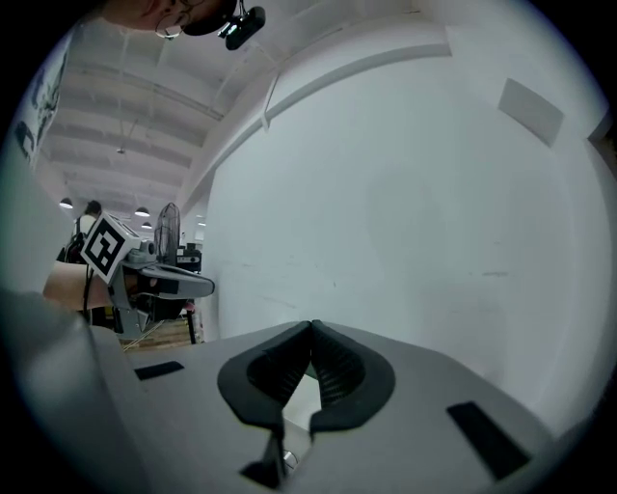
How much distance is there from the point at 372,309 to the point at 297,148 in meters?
0.827

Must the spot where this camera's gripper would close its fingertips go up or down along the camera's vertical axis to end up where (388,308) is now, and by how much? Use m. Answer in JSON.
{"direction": "down", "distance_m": 0.132}

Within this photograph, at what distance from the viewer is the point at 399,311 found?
36.7 cm

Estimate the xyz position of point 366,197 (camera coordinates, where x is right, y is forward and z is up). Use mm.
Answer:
(197, 466, 169)

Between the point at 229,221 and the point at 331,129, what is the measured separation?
0.957 metres

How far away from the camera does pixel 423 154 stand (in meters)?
0.357

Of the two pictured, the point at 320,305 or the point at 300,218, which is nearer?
the point at 320,305

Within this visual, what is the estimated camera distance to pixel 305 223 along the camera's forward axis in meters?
0.610

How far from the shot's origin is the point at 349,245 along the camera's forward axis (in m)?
0.486

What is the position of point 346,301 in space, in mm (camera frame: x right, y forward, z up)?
(126, 467, -186)

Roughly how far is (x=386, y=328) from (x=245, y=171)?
1.305m

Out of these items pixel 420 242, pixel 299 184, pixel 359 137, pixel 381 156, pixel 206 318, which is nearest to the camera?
pixel 420 242

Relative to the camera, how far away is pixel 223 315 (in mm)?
1030

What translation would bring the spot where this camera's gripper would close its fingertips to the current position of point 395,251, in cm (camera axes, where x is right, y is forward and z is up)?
(26.5, 29.0, 3.9)

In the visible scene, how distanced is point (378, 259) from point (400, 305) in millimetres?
154

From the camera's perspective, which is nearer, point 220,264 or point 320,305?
point 320,305

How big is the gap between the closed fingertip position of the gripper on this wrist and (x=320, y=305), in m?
0.454

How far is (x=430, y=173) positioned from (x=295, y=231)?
1.805 feet

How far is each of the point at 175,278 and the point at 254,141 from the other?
51.57 inches

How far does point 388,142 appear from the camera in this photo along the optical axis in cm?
42.7

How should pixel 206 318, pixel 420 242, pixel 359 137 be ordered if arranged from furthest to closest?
pixel 206 318, pixel 359 137, pixel 420 242

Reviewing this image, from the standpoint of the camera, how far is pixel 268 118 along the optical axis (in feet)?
3.047

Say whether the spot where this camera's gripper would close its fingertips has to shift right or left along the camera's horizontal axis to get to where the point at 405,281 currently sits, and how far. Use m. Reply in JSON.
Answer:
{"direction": "right", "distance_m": 0.285}

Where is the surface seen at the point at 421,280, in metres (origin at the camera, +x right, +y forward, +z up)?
(0.316, 0.344, -0.095)

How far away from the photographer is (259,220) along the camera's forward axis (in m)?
0.812

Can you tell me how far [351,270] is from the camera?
47.1 centimetres

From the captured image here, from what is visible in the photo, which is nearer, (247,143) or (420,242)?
(420,242)
